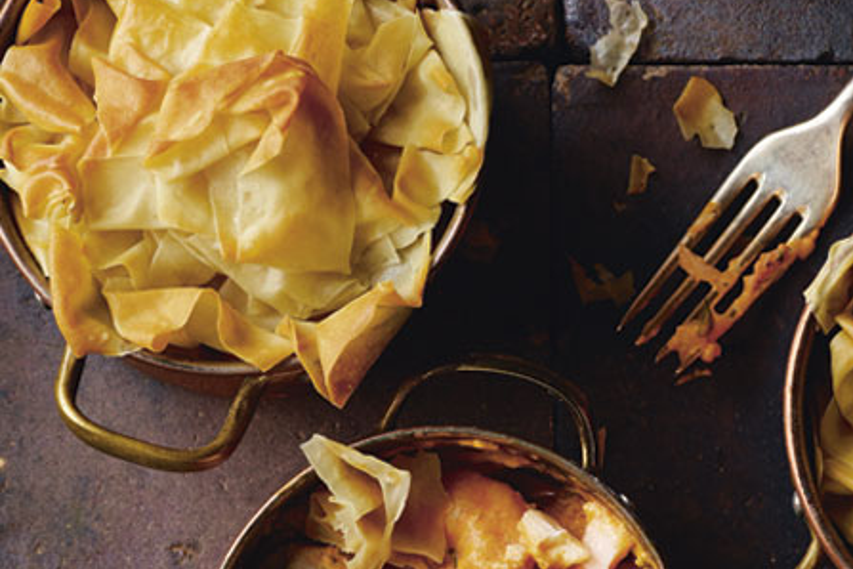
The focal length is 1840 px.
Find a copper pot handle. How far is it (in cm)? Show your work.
Position in the image: (521, 375)
Edge pixels: (409, 379), (588, 413)
Size in the image = √((588 − 409)² + (413 − 379)²) = 182 px
Actual size ≈ 4.0 cm
Depth = focal length × actual size / size in the image = 1840 × 4.0 / 182 = 40.4 cm
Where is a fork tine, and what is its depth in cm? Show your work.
Position in the image: (745, 264)
Edge pixels: (674, 373), (790, 205)
Size in the image = √((790 − 674)² + (373 − 205)²) = 204 px
Actual size ≈ 4.7 cm
Depth = focal length × actual size / size in the image = 1840 × 4.7 / 204 = 42.4 cm
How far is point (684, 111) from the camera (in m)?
0.433
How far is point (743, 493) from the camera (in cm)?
43.3
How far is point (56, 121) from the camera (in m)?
0.379
